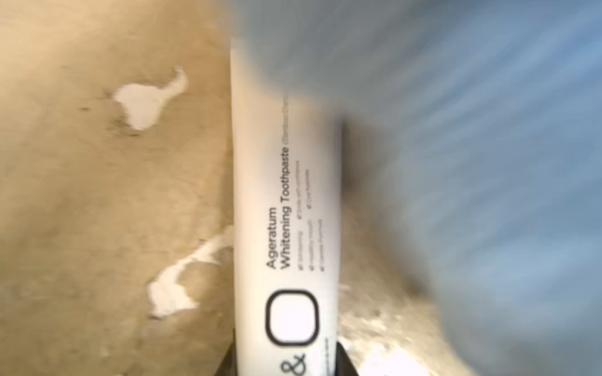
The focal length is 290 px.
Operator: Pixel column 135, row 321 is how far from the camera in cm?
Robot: About 9.8 cm.
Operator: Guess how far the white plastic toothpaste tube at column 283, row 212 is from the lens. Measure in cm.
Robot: About 8.4 cm.
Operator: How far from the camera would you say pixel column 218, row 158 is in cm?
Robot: About 11.5 cm.
